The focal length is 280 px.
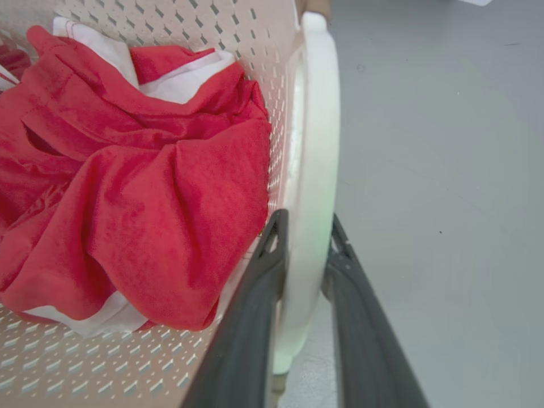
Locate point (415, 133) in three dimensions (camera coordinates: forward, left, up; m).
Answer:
(0.244, -0.130, 0.065)

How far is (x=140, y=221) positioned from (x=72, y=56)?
127 millimetres

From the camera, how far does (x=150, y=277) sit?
0.182 metres

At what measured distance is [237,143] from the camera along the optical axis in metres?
0.191

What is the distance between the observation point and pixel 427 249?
0.778 feet

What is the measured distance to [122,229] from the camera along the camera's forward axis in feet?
0.601

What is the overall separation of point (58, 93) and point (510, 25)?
388 millimetres

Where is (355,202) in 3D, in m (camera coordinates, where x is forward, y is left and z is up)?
(0.243, -0.074, 0.001)

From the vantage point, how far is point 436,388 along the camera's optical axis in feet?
0.741

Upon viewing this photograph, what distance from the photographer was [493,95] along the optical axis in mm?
237

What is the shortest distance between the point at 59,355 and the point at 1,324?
0.050 m

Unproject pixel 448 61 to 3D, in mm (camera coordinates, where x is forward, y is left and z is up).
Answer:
(242, -164, 133)

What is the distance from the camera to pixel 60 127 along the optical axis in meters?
0.202

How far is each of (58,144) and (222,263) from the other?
14.0cm

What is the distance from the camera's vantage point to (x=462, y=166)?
238 mm

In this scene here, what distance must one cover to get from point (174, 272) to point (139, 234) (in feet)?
0.107

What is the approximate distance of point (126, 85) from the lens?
0.199m

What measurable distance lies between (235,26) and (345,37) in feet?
0.392
